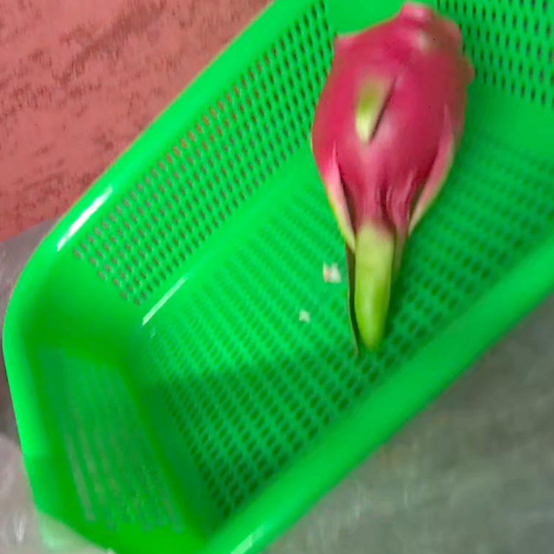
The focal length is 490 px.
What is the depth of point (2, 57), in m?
0.430
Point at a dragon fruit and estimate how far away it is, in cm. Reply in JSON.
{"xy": [392, 106], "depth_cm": 26.0}
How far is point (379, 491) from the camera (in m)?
0.261
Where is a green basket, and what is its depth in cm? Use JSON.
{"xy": [198, 397], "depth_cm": 34.4}
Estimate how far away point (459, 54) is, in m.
0.273
